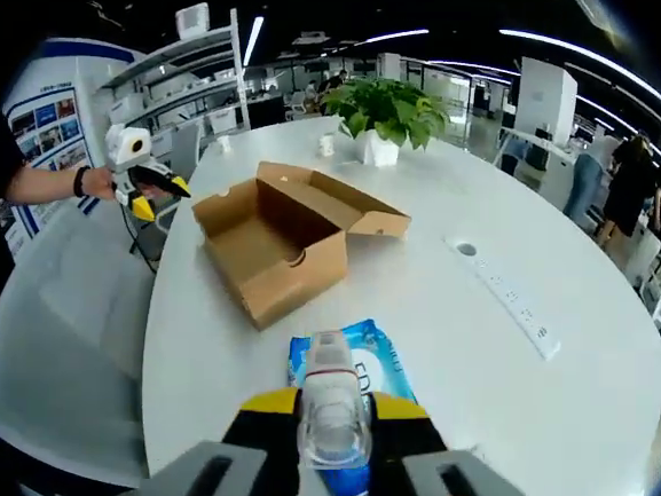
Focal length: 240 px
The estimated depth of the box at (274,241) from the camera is 44.5 cm.
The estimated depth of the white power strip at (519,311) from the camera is 29.3 cm.
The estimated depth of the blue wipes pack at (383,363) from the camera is 22.3 cm.
